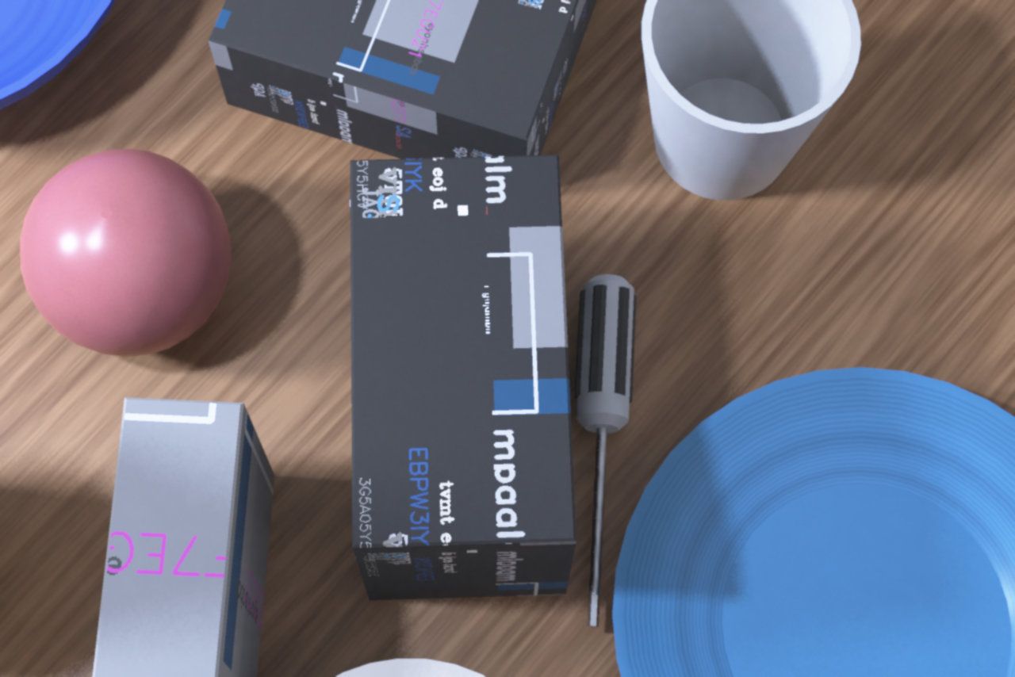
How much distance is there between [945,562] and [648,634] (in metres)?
0.101

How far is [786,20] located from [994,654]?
216 mm

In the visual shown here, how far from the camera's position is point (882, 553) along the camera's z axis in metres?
0.612

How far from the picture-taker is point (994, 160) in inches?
26.03

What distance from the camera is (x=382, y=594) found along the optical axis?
60.1 centimetres

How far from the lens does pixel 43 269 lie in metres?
0.586

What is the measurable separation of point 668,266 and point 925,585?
0.446ft

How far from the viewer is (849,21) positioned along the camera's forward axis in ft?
1.941

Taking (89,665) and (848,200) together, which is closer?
(89,665)

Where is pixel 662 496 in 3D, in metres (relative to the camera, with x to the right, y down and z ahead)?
(0.049, 0.050, 0.605)

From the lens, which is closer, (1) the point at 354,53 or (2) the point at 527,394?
(2) the point at 527,394

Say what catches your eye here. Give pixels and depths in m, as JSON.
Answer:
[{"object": "cup", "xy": [742, 85], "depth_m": 0.665}, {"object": "ball", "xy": [125, 252], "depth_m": 0.579}]

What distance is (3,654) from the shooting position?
604mm

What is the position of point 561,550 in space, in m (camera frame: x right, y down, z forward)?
(0.016, 0.061, 0.547)

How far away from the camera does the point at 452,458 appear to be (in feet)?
1.780

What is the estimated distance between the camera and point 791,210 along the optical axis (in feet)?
2.147

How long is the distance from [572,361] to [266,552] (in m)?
0.119

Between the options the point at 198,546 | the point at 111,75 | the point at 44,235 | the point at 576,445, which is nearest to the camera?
the point at 198,546
